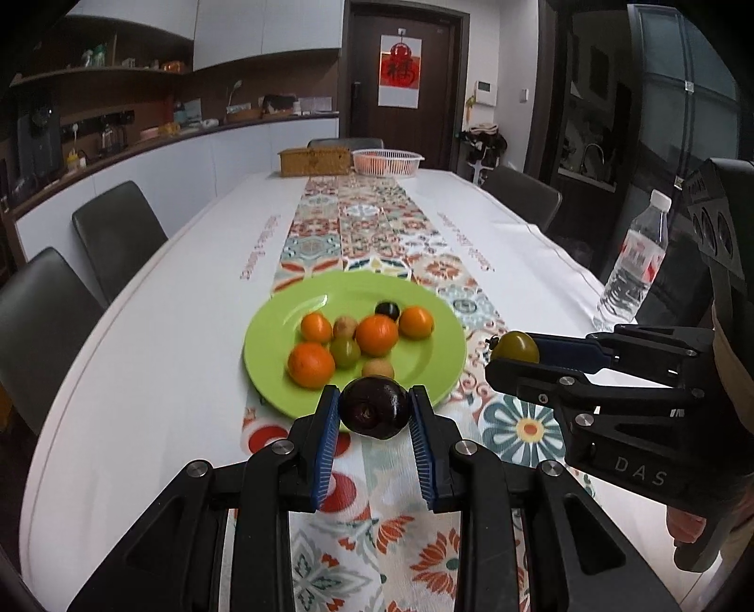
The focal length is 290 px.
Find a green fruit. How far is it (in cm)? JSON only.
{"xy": [345, 352], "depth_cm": 25.1}
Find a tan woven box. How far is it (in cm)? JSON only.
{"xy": [315, 161], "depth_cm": 88.7}
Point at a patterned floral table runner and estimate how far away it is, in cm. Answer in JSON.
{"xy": [528, 431], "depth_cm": 21.6}
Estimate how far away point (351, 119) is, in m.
1.88
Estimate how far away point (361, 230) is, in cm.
52.2
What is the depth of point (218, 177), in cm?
160.3
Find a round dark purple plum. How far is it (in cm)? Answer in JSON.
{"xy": [375, 408], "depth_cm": 10.6}
